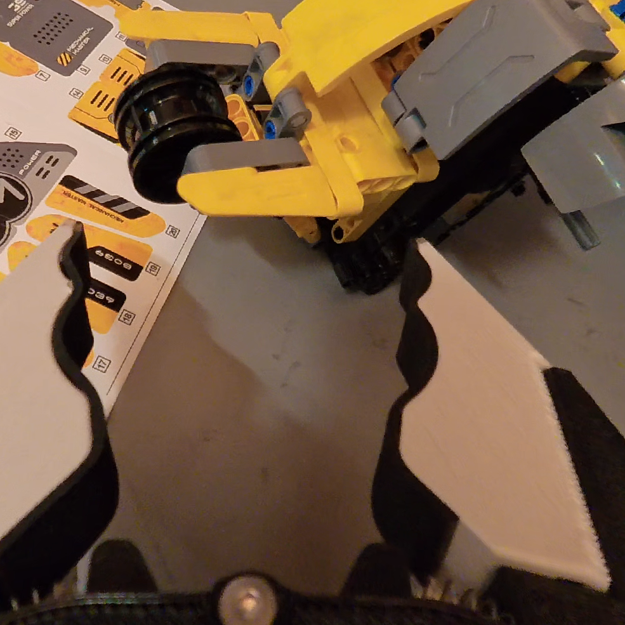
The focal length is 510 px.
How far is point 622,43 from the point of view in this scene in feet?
0.379

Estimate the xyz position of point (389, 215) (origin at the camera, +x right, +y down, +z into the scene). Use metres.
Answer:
(0.024, -0.032, 0.166)

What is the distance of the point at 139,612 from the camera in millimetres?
52

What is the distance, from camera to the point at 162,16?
12.8 centimetres

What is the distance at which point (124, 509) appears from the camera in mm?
142

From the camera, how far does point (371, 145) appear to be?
135 millimetres

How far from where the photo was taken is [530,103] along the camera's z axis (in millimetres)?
125

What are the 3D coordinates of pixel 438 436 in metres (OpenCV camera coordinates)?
(0.018, 0.018, 0.079)

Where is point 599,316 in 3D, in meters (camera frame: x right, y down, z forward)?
(0.147, 0.000, 0.285)

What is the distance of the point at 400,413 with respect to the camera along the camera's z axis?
83mm

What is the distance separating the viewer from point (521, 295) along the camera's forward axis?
0.263 meters

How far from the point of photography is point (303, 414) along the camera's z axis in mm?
181
